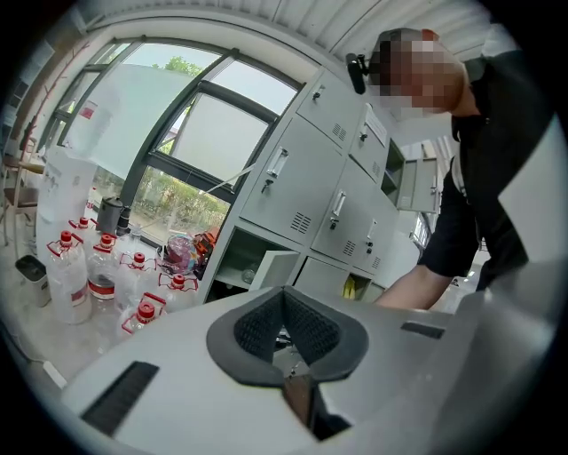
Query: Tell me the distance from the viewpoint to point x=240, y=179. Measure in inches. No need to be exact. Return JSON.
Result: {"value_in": 42}
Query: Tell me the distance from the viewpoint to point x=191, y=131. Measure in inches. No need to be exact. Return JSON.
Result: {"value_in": 37}
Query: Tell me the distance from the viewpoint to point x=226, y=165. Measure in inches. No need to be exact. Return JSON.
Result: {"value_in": 42}
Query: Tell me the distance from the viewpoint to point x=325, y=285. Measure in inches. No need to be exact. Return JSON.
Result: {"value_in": 22}
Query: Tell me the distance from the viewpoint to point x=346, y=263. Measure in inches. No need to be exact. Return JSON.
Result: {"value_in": 24}
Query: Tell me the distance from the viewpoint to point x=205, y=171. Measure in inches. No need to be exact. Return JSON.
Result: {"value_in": 38}
